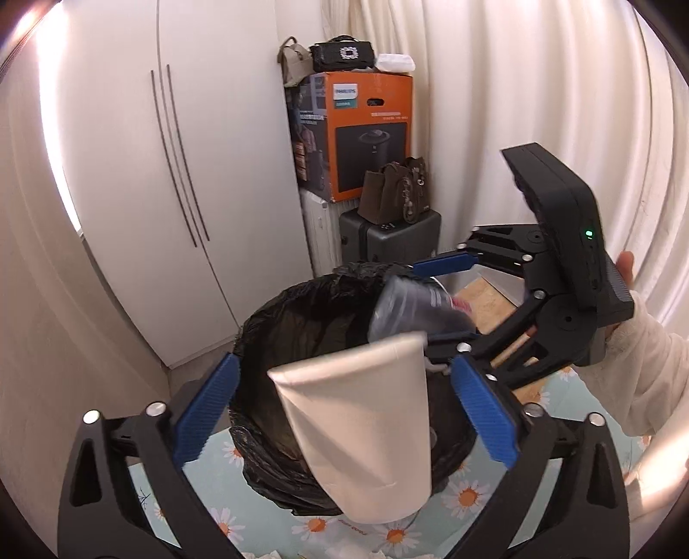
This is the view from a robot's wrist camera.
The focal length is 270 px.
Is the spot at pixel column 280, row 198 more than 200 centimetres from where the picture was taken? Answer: Nope.
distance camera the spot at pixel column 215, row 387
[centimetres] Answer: 8.8
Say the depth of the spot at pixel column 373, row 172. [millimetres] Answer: 892
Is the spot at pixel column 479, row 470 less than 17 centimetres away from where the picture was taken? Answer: Nope.
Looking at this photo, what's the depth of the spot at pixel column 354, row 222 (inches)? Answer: 41.0
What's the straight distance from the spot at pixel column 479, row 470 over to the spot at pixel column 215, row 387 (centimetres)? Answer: 35.6
